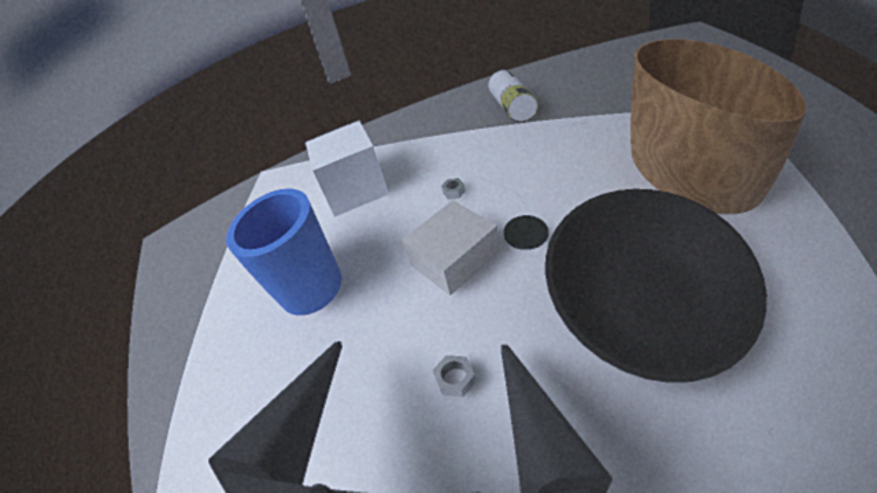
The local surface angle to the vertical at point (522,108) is 0°.
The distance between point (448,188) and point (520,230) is 60 mm.
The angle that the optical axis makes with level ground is 47°.
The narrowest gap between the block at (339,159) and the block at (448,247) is 59 mm.
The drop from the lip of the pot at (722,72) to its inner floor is 69 mm.
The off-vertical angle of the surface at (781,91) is 0°.
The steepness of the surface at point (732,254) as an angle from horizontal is 57°.
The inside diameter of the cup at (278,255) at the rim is 38 mm.
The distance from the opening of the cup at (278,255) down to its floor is 49 mm.
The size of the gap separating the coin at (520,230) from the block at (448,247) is 7 mm.
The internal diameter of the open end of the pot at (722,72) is 114 mm.
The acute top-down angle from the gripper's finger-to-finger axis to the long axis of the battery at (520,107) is 78°.
